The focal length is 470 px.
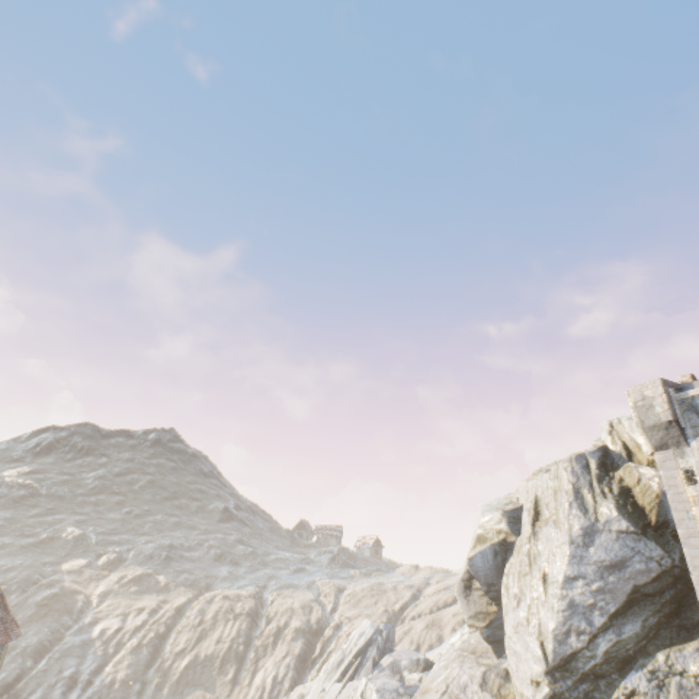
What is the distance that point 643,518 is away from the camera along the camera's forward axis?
77.0 feet

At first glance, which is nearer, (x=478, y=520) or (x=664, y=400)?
(x=664, y=400)

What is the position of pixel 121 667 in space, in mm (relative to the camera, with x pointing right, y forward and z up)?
(-22502, 47071, -30879)

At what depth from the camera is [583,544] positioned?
78.8 ft

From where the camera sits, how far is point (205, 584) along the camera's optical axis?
6816cm

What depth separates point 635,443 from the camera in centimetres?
2641

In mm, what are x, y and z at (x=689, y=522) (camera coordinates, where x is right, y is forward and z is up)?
(13647, 20012, -6854)

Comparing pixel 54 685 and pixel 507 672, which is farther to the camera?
pixel 54 685

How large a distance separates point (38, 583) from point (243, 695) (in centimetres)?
3333

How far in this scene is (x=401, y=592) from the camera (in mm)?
66263

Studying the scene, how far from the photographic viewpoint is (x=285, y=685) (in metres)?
46.2

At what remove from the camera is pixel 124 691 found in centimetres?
4453

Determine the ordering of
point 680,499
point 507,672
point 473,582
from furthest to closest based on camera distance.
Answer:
point 473,582, point 507,672, point 680,499

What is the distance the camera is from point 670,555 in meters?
21.8

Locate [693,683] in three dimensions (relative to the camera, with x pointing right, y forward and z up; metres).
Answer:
(13.50, 20.06, -13.05)

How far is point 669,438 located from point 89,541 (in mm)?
83017

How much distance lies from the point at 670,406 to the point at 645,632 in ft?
32.6

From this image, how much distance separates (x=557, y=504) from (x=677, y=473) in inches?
295

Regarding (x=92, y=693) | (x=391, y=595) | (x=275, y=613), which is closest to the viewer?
(x=92, y=693)

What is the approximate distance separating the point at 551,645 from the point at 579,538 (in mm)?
5001

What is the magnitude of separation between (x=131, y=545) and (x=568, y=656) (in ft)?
245

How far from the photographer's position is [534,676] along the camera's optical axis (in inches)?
948

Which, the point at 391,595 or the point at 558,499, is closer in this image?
the point at 558,499
